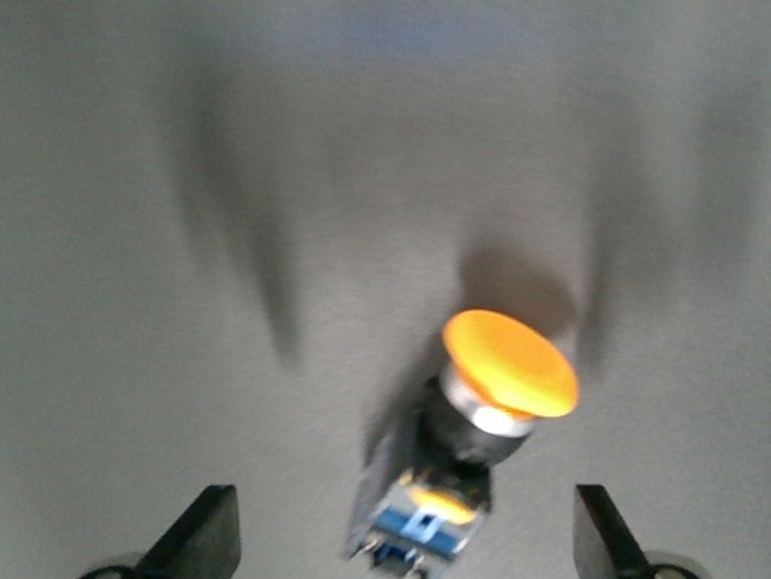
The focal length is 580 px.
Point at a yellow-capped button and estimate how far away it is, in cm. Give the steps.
Position in the image: (505, 358)
Edge pixels: (460, 313), (561, 414)
Apparent size = sqrt((561 - 460)^2 + (414 - 313)^2) = 143 px
Physical size ≈ 3.8 cm
Depth = focal length * physical size / apparent size = 580 * 3.8 / 143 = 15.4 cm
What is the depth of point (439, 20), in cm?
14.1
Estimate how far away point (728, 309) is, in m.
0.167
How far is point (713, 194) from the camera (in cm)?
15.4
